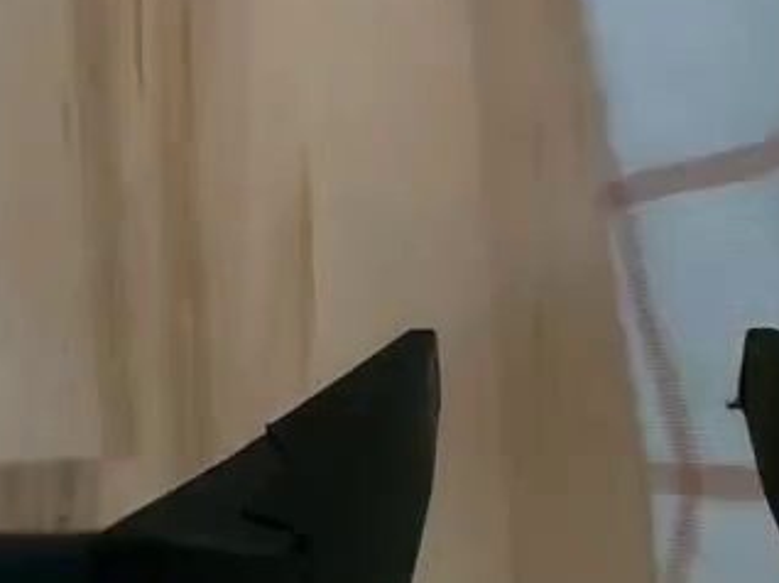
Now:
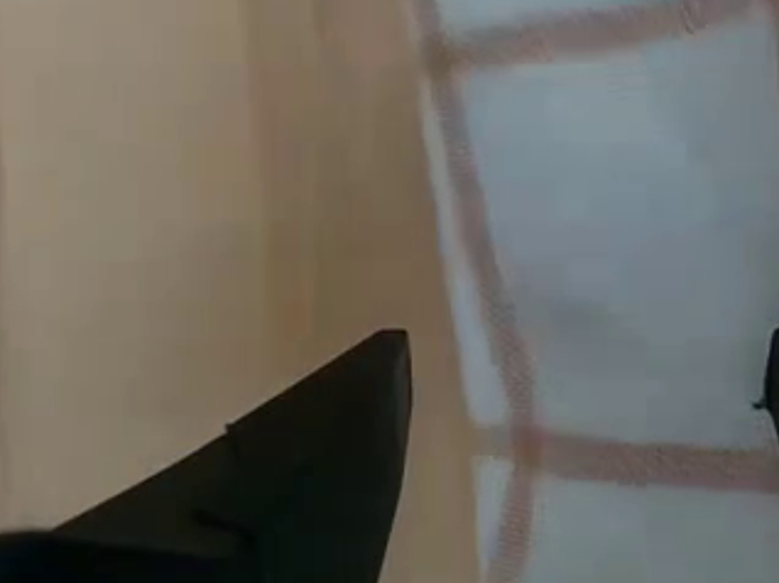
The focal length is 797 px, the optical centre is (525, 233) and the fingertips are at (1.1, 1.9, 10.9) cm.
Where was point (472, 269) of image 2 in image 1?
[645, 347]
